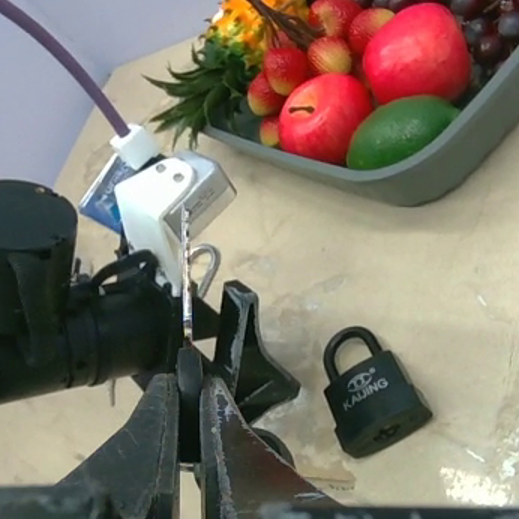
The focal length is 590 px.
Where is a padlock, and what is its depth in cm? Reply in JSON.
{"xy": [377, 407], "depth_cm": 35.5}
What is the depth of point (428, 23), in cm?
40.5
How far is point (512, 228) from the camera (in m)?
0.379
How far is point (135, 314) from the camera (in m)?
0.337
